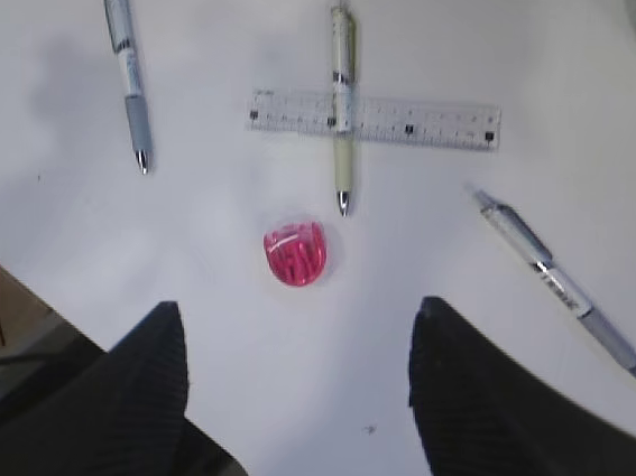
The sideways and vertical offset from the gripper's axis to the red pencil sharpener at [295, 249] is 4 mm to the right and 99 mm down.
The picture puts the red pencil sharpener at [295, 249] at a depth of 347 mm.
